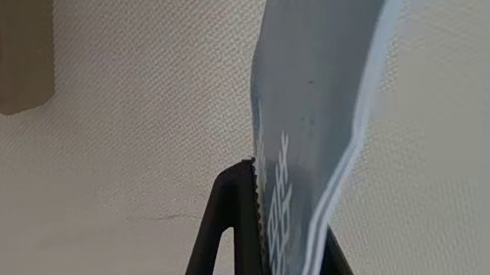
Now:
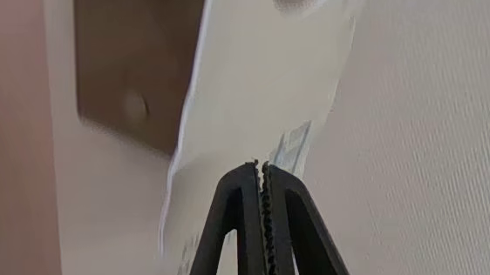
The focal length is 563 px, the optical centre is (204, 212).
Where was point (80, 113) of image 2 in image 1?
out of view
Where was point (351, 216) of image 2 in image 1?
[210, 173]
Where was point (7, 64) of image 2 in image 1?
out of view
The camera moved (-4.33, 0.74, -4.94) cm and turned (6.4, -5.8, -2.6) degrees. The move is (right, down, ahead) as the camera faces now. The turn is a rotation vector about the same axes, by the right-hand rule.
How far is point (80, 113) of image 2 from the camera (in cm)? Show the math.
Match in image 1: out of view, so can't triangulate
Depth ≈ 29.2 cm
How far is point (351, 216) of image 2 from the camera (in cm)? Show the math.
Match in image 1: (210, 173)
Lens distortion: small
Without the rotation = (210, 173) rotated by (-6.4, 5.8, 2.6) degrees = (268, 238)
Parallax in x = 268 − 351 = -83 px
Pixels from centre = 268 − 204 = 64 px
Depth = (focal length × move right − pixels from centre × move ahead) / parallax = (563 × (-4.33) − 64 × (-4.94)) / (-83) = (-2437.79 − (-316.16)) / (-83) = -2121.63 / (-83) = 25.6 cm
